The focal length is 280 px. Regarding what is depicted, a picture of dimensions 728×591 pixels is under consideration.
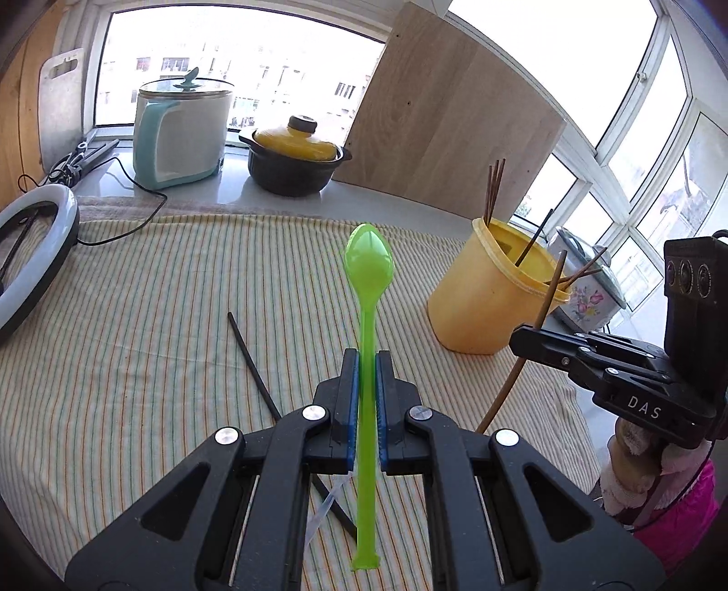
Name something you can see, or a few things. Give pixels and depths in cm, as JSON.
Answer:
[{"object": "spoon", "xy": [367, 272], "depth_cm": 12.9}]

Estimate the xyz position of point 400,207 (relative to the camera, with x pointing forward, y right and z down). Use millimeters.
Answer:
(578, 75, -171)

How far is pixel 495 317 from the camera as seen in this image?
0.917 feet

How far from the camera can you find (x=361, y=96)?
0.444m

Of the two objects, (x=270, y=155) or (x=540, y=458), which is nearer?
(x=540, y=458)

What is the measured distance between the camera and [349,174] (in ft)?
1.787

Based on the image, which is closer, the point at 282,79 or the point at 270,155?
the point at 270,155

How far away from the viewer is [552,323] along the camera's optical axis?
1.696 feet

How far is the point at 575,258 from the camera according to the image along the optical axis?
470 mm

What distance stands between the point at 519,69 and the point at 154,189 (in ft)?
2.788

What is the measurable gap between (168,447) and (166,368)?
0.069m

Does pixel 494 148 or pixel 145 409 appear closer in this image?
pixel 145 409

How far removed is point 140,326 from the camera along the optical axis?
0.194 meters

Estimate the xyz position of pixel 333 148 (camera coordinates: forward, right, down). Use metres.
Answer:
(0.436, -0.053, -0.237)

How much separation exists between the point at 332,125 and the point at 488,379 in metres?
0.585

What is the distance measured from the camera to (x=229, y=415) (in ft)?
0.611

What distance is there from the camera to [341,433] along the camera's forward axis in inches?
2.91

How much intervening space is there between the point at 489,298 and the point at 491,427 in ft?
0.501
